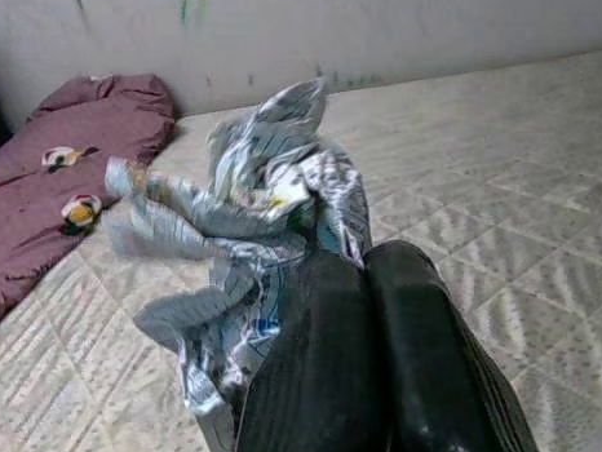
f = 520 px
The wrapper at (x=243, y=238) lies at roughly 12.1 cm from the camera.
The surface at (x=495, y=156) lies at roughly 86.8 cm from the camera.
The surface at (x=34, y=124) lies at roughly 135.5 cm from the camera.
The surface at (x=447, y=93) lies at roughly 113.2 cm from the camera.
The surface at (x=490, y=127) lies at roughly 95.5 cm from the camera.
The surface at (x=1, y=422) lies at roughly 63.9 cm from the camera.
